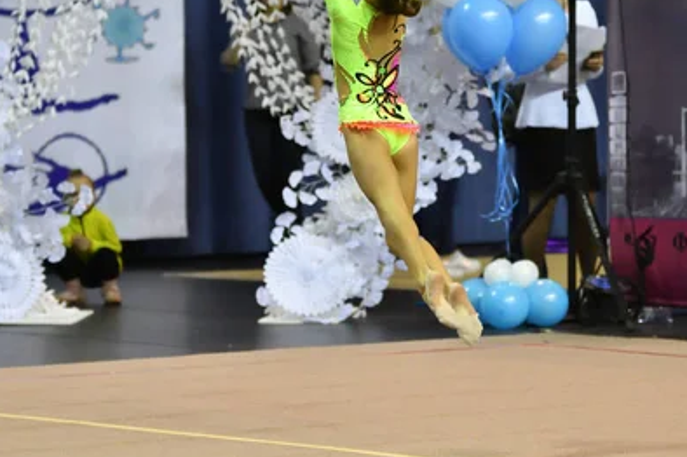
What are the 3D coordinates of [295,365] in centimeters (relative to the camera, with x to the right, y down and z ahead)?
(-19, 54, 1410)

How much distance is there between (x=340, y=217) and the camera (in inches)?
676

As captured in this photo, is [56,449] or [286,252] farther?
[286,252]

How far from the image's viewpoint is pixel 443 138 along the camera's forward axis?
1716cm

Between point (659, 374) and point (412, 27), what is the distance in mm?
4042

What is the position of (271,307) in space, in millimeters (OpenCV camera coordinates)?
(-347, 381, 17278)

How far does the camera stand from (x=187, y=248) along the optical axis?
2457cm

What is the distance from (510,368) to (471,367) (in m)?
0.17

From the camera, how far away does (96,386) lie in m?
13.0

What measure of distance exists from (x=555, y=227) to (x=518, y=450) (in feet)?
58.7

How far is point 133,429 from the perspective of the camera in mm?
11003

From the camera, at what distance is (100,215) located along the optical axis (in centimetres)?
1915

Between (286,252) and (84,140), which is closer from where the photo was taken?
(286,252)

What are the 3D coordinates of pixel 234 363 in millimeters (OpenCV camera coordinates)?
(-431, 534, 14226)

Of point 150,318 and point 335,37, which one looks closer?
point 335,37

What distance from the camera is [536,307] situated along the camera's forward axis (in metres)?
16.6

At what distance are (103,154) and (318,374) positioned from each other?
953 cm

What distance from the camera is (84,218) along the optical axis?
1913 cm

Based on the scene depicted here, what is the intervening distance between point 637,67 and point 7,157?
3.06 m

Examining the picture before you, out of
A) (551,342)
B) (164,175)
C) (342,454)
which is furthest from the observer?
(164,175)

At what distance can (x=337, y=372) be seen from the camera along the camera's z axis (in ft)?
44.7

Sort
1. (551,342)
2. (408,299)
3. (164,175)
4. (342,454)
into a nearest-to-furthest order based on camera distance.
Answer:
1. (342,454)
2. (551,342)
3. (408,299)
4. (164,175)

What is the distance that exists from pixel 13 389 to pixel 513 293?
416 centimetres
